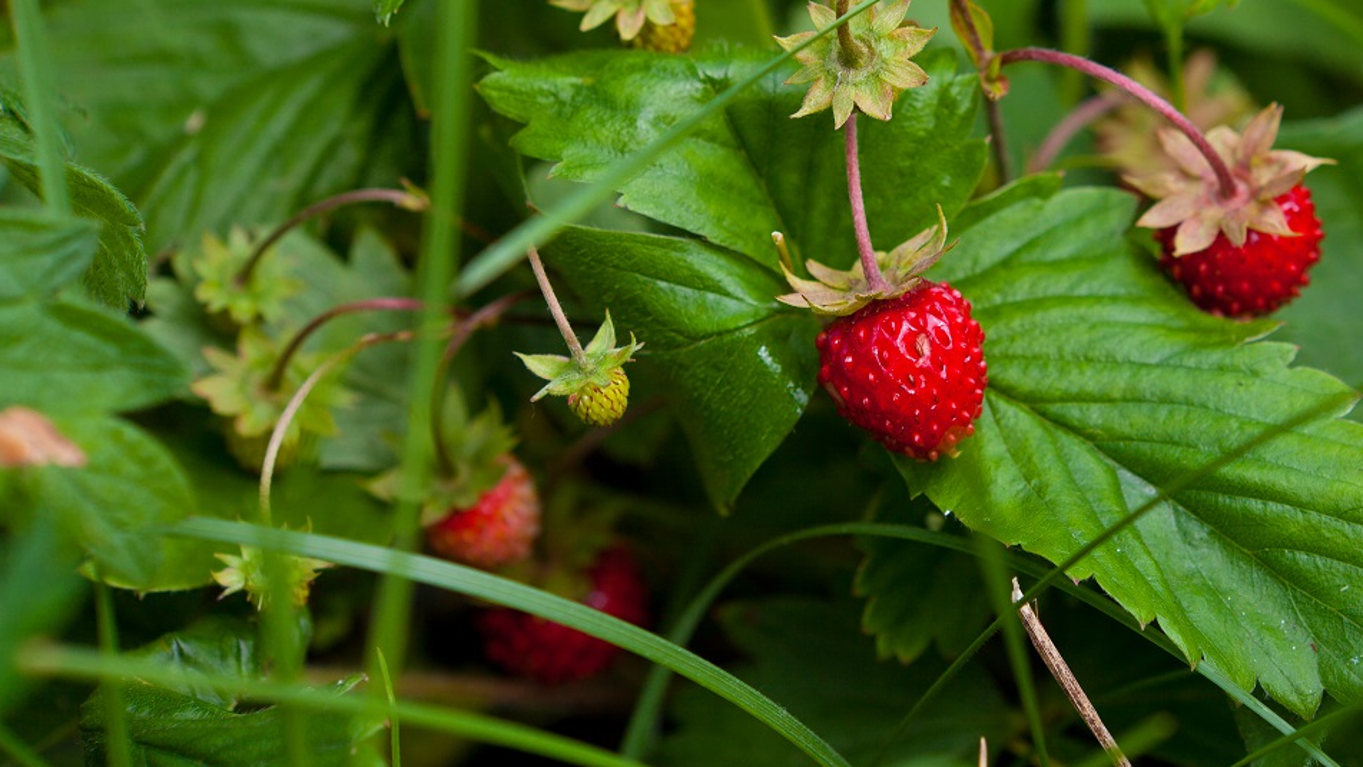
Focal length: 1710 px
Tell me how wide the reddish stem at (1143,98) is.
0.001 m
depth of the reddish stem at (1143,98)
0.113 m
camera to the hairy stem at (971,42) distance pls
0.118 m
